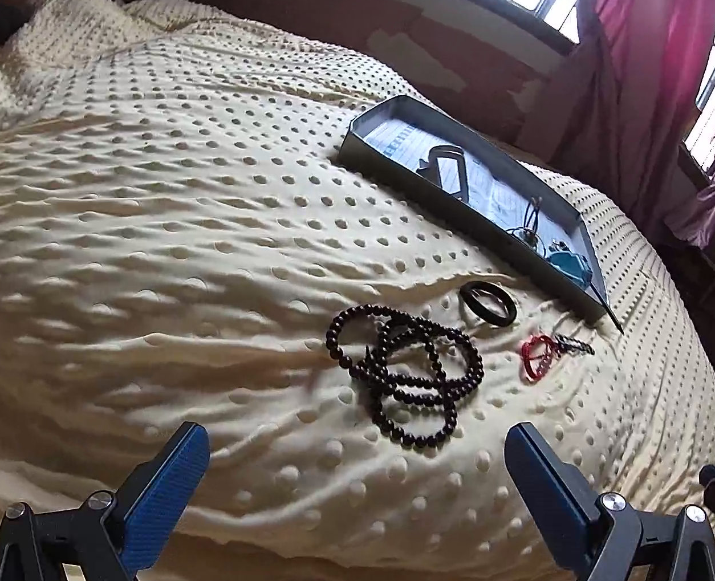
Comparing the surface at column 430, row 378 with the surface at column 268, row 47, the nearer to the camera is the surface at column 430, row 378.
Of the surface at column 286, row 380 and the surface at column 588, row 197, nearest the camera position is the surface at column 286, row 380.
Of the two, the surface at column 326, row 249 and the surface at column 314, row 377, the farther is the surface at column 326, row 249.
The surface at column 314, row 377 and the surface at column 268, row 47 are twenty-four inches apart.
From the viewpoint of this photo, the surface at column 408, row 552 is five inches away.
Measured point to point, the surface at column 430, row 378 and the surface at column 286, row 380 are three inches apart.
